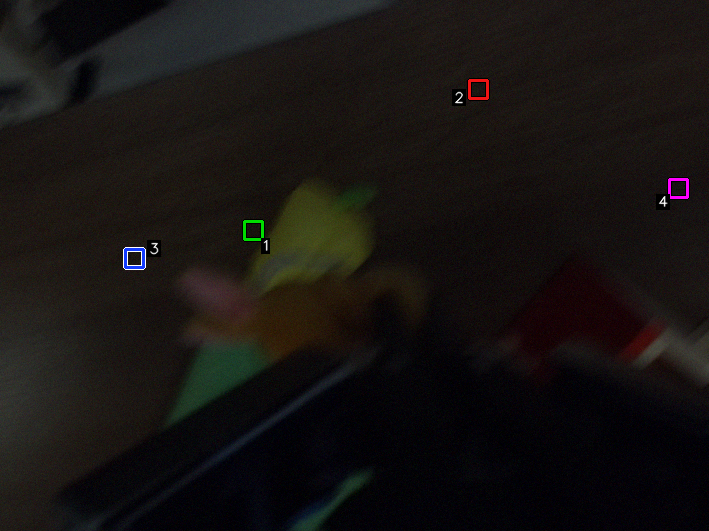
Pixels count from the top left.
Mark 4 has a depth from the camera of 30.5 centimetres.
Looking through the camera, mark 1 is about 31.0 centimetres away.
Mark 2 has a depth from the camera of 28.9 centimetres.
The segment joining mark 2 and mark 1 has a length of 13.0 centimetres.
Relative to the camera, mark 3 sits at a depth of 31.5 centimetres.
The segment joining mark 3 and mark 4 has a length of 27.7 centimetres.
